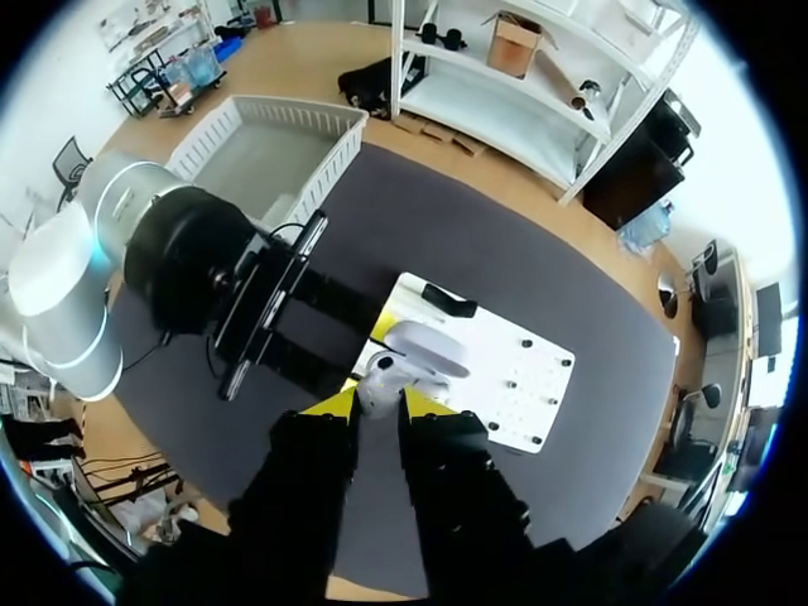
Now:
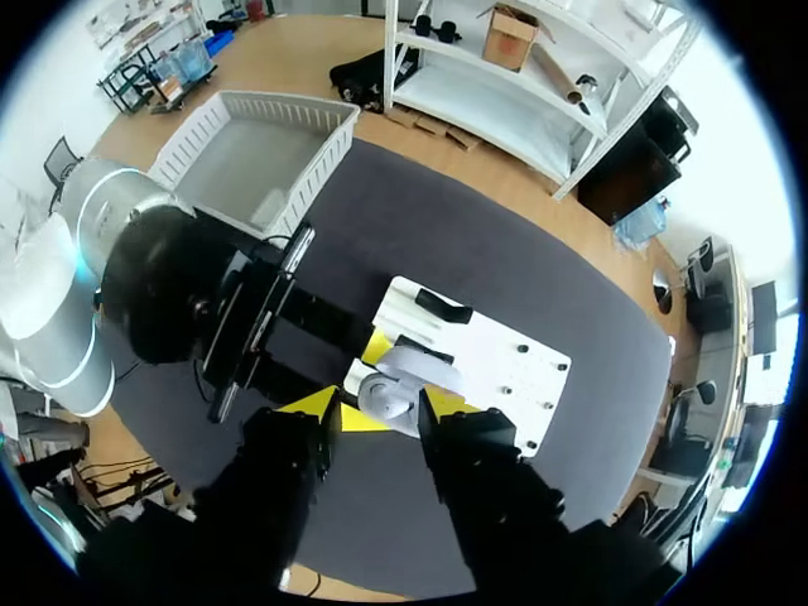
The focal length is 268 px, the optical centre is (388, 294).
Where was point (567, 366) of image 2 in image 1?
[571, 362]
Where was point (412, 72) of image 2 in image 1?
[418, 79]
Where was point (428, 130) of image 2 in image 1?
[435, 137]
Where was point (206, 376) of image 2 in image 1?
[218, 352]
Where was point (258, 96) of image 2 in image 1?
[270, 100]
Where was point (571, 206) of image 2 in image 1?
[576, 211]
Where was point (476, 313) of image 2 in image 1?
[480, 308]
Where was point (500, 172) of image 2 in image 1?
[506, 178]
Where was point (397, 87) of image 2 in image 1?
[404, 94]
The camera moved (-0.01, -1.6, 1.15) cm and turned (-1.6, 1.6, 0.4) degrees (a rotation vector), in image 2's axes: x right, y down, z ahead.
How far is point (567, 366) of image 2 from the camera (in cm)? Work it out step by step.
Same point in image 1: (571, 362)
Lens distortion: too large to triangulate
Depth ≈ 31.7 cm
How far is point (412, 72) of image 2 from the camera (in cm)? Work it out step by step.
Same point in image 1: (418, 79)
Lens distortion: too large to triangulate
Depth ≈ 125.3 cm
